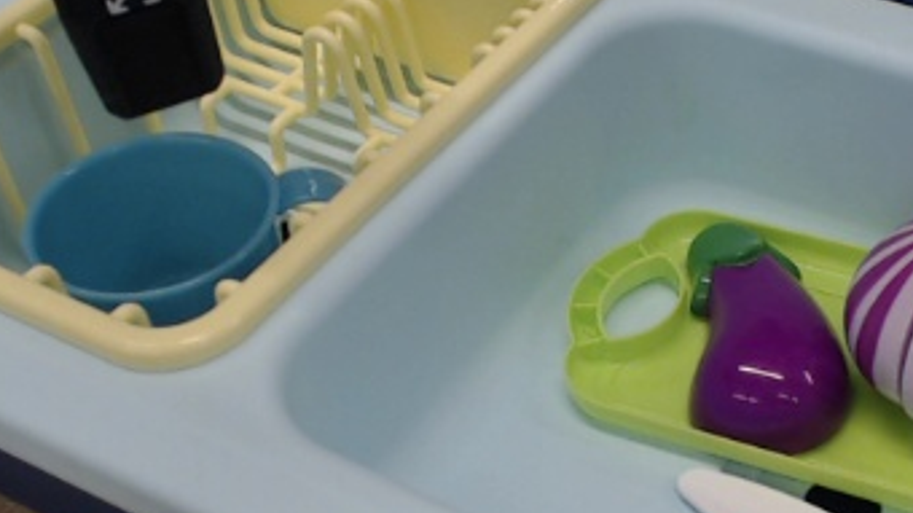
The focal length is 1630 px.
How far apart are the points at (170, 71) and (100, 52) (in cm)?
2.0
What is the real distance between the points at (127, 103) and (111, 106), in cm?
0.3
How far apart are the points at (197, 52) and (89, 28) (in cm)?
2.7
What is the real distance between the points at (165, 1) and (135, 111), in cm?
3.2
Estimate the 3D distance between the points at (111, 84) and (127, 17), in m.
0.014
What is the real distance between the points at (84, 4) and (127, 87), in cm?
2.8
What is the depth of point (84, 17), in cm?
32.0
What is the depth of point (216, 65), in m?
0.343
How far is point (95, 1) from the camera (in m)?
0.319
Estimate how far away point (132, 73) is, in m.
0.342
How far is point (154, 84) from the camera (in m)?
0.346
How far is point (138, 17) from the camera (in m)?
0.334
